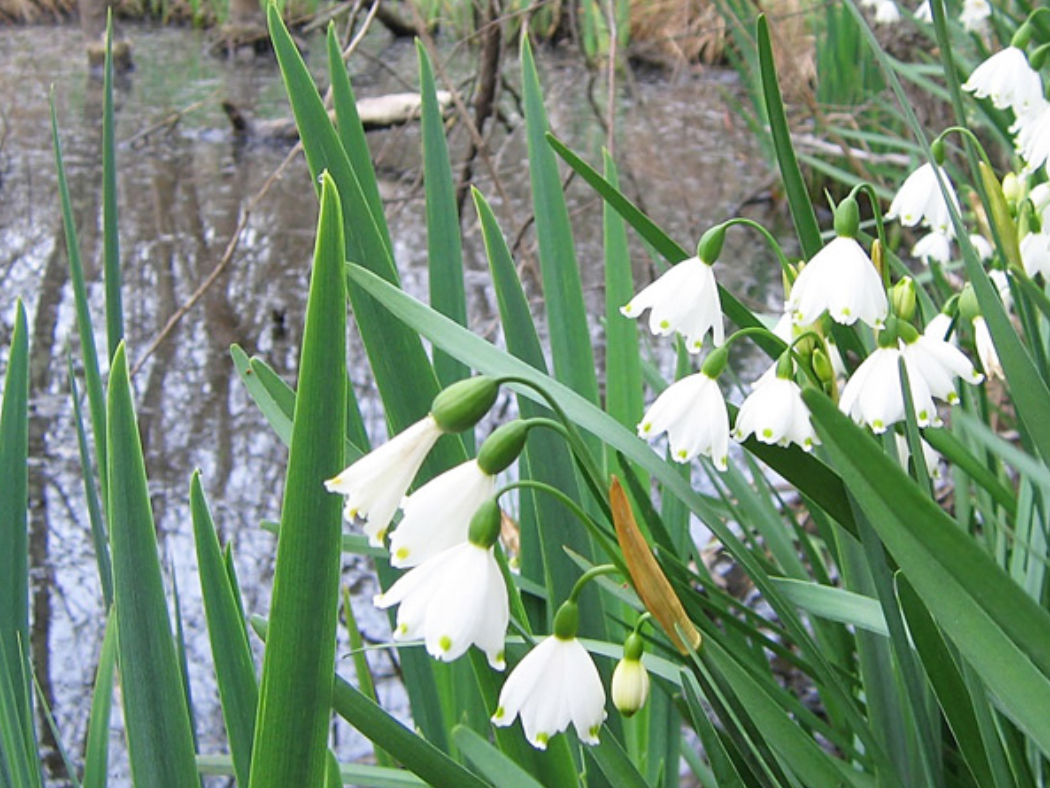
1. If I'm looking through this camera, how far away is the drooping white flower at x=454, y=604?
The image puts the drooping white flower at x=454, y=604 at a depth of 429 mm.
2. Test: the drooping white flower at x=454, y=604 width greater than 40 mm?
No.
3. How far back from the lens is the flower cluster at x=473, y=567?
The flower cluster at x=473, y=567 has a depth from the camera of 430 mm.
4. Width across the flower cluster at x=473, y=567, please.
The span of the flower cluster at x=473, y=567 from edge to edge is 78 mm.
